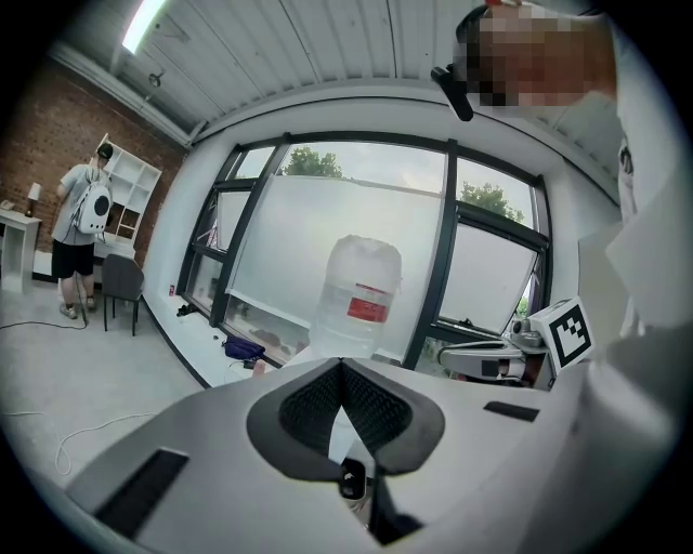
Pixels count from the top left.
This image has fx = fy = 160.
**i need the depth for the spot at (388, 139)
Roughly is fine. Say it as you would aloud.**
one hundred twenty-two centimetres

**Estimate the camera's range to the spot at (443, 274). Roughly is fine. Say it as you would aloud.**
ninety-one centimetres

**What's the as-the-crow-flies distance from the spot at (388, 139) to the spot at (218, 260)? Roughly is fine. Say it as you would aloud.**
two hundred five centimetres

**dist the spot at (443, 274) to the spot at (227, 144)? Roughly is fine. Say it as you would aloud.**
two hundred ninety-two centimetres

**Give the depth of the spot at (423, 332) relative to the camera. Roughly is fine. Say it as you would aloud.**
eighty-nine centimetres

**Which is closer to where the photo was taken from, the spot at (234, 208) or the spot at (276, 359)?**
the spot at (276, 359)

